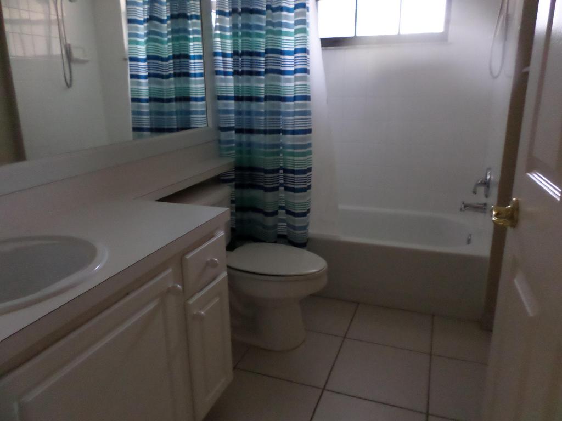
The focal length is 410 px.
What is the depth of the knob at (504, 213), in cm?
91.4
